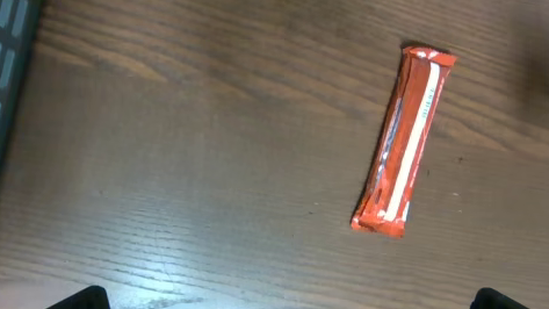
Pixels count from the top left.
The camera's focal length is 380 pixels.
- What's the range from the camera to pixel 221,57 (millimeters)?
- 335 millimeters
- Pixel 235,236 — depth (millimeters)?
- 337 millimeters
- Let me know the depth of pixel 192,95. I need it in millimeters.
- 331 millimeters
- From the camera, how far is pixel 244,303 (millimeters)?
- 339 millimeters
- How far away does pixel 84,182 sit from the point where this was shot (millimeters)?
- 316 millimeters
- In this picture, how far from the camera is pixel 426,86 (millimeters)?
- 343 millimeters
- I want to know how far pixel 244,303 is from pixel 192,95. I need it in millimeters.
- 192 millimeters
